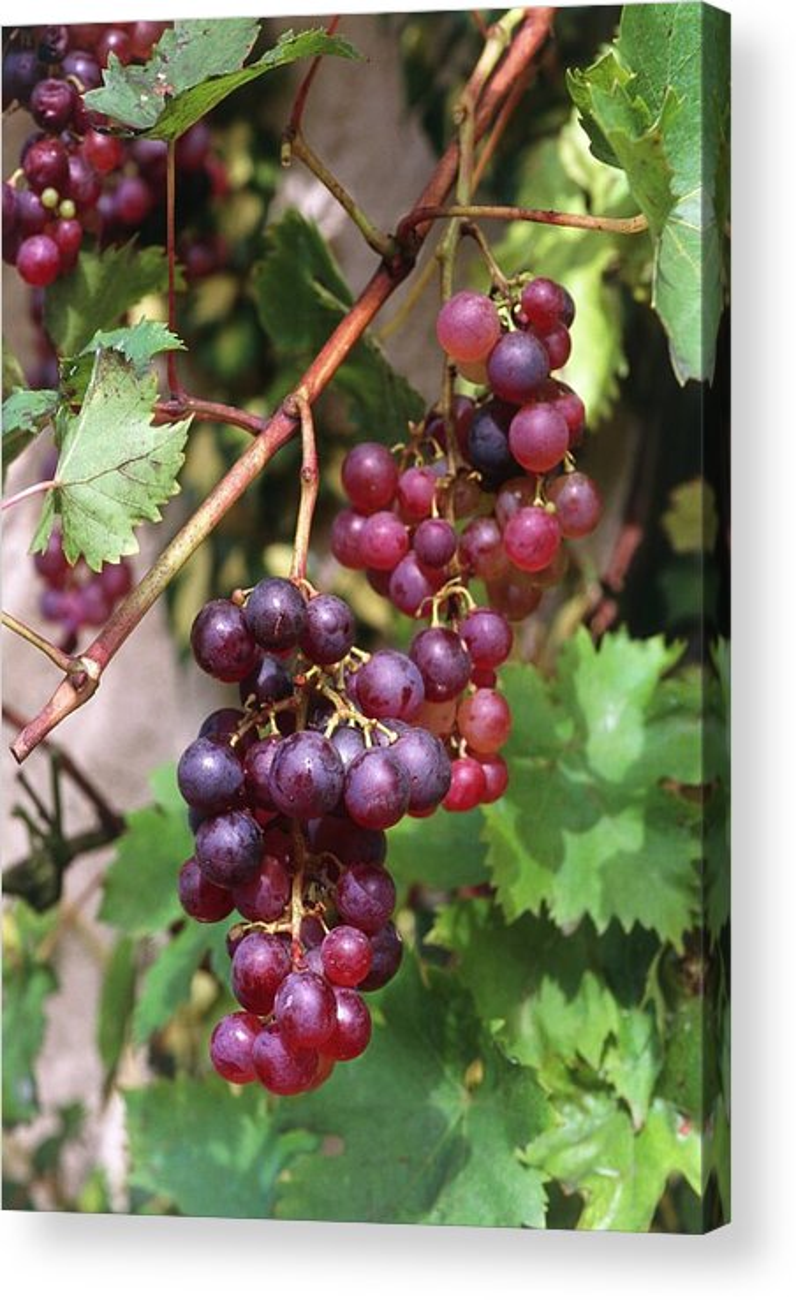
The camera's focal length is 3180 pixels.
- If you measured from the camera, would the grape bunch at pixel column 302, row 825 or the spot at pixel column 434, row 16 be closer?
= grape bunch at pixel column 302, row 825
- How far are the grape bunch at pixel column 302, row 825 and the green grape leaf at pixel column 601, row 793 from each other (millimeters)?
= 166
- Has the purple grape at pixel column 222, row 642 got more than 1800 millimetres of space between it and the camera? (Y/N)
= N
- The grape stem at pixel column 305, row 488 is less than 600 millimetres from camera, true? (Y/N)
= N
